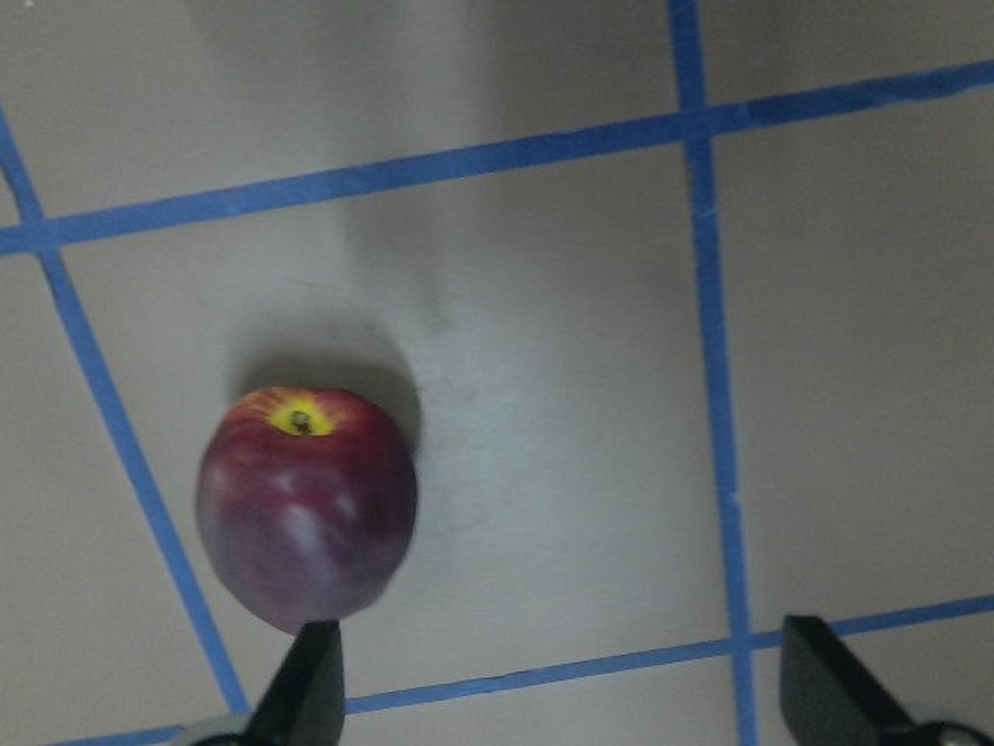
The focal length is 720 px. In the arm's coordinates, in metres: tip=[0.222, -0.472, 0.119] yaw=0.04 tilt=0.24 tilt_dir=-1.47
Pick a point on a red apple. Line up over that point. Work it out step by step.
Red apple: pixel (305, 488)
Where the gripper would land: (528, 417)
Gap right in the image ≈ -0.074 m
Gap up in the image ≈ -0.002 m
Image right, in the arm's axes = (cos(yaw), sin(yaw)) = (cos(0.04), sin(0.04)) = (0.999, 0.040)
Image up, in the arm's axes = (-sin(yaw), cos(yaw)) = (-0.040, 0.999)
Move = gap right · image right + gap up · image up = -0.074 · (0.999, 0.040) + (-0.002) · (-0.040, 0.999) = (-0.074, -0.005) m
Target = tip + move = (0.222, -0.472) + (-0.074, -0.005) = (0.148, -0.477) m
Length of the move = √((-0.074)² + (-0.005)²) = 0.074 m
Lined up already (within 0.02 m)? 0.074 ≥ 0.02, so no
